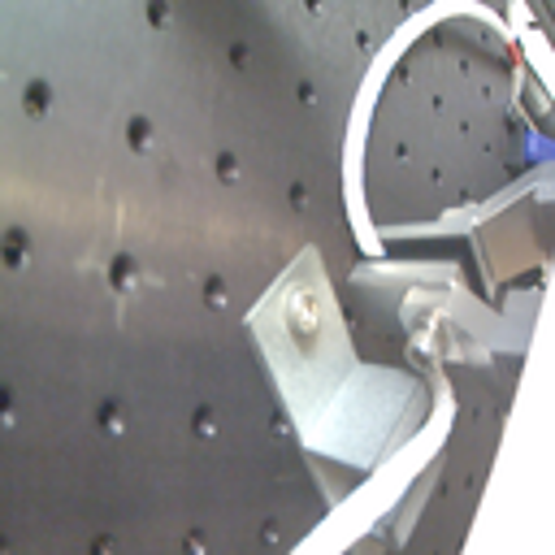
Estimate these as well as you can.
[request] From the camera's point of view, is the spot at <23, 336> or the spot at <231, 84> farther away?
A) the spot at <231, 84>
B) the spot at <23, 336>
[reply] A
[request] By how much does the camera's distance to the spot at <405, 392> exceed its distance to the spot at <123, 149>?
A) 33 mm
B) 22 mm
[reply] B
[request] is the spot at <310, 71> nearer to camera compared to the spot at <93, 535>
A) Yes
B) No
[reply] B
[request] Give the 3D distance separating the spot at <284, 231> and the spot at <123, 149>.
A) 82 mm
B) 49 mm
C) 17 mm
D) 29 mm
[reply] B
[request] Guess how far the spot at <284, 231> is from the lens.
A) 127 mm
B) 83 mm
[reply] A
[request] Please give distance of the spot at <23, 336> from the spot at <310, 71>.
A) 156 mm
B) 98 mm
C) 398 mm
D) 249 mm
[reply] B
